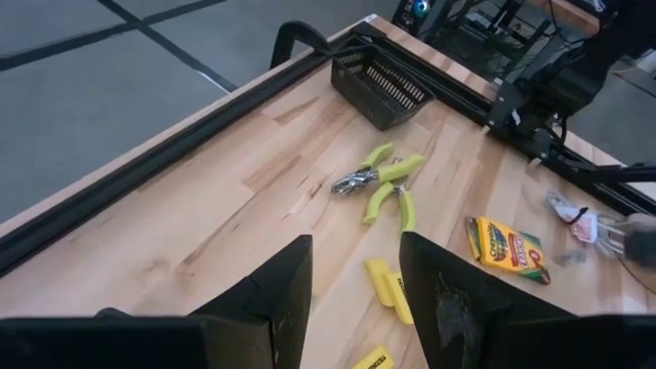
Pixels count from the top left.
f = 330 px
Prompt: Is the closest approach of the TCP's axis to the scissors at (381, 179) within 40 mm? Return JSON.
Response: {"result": false}

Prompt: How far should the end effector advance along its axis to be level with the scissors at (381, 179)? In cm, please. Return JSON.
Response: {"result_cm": 31.7}

